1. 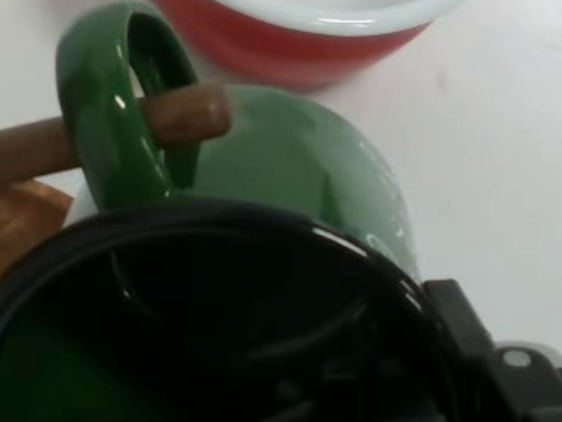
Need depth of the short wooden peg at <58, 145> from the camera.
171 millimetres
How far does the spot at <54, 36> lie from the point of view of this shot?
363 millimetres
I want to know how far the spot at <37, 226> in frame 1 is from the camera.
316 millimetres
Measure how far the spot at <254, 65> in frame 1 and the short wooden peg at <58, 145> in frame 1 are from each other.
183 millimetres
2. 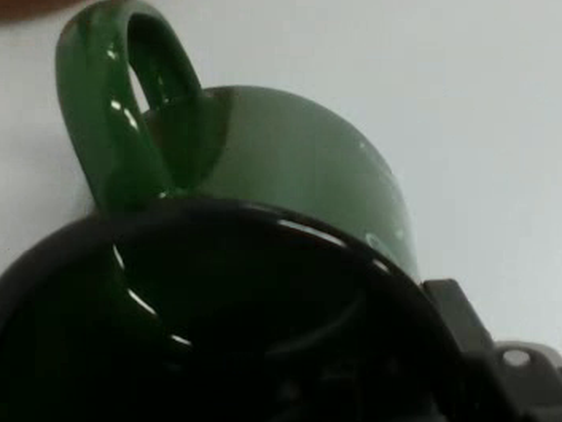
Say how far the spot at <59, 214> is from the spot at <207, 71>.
66 millimetres
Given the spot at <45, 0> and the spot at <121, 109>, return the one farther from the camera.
the spot at <45, 0>
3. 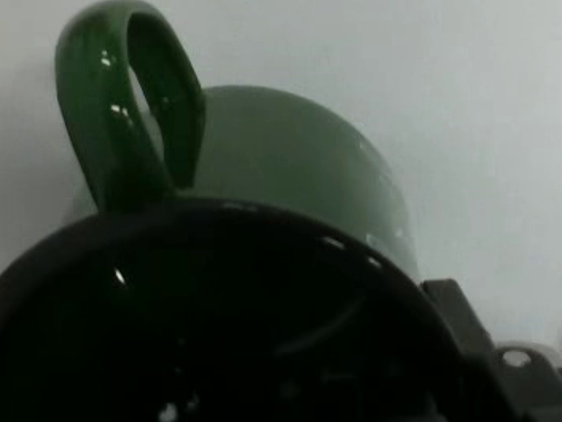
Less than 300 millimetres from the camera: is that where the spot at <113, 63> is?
yep
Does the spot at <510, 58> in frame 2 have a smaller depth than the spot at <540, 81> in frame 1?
yep
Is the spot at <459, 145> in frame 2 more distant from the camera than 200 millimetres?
yep
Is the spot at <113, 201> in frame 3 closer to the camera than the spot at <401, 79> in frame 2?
yep
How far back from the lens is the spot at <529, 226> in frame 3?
246 millimetres
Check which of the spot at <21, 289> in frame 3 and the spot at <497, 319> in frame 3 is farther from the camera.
the spot at <497, 319> in frame 3
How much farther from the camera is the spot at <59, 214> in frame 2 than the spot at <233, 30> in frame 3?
61 millimetres
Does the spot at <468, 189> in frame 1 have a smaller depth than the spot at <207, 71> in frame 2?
nope
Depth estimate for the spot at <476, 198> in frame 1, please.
375 millimetres
